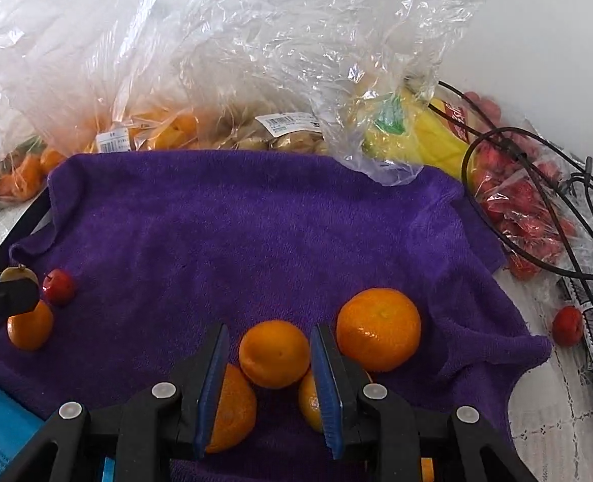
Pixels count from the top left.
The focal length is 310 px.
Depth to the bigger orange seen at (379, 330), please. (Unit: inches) 5.3 in.
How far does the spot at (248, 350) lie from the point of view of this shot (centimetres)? 13.0 cm.
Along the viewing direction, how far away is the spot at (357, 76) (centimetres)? 11.7 cm.
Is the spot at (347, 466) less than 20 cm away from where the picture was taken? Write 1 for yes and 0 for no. 1
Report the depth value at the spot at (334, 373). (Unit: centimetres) 8.6 cm.
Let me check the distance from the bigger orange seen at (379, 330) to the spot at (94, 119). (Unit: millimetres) 292 mm.
